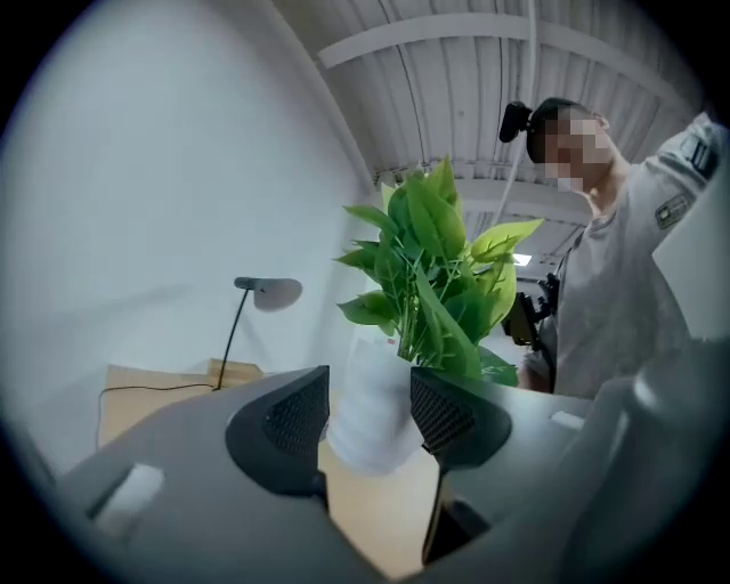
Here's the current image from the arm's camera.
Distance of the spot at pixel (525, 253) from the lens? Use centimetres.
I'd say 185.7 cm.

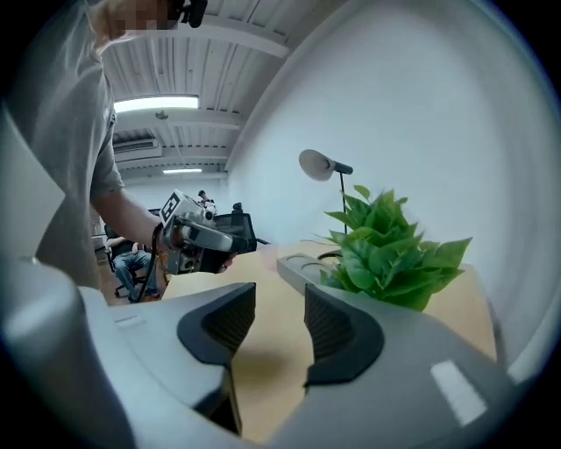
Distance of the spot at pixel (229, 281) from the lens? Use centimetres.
I'd say 44.0 cm.

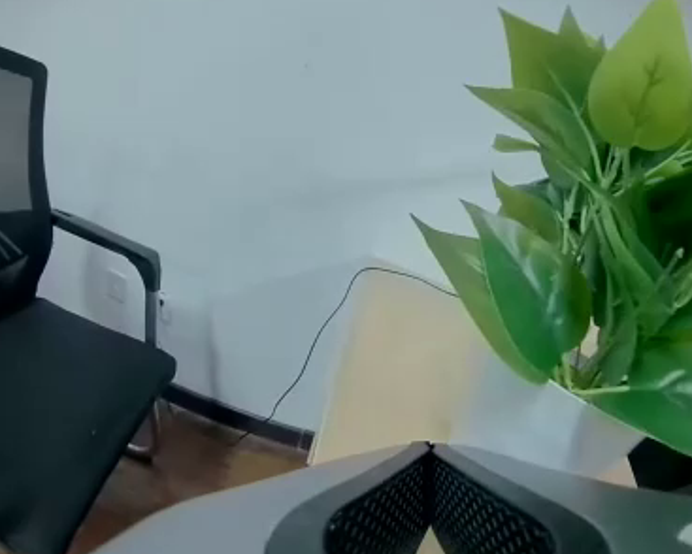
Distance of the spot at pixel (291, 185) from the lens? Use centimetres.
I'd say 72.6 cm.

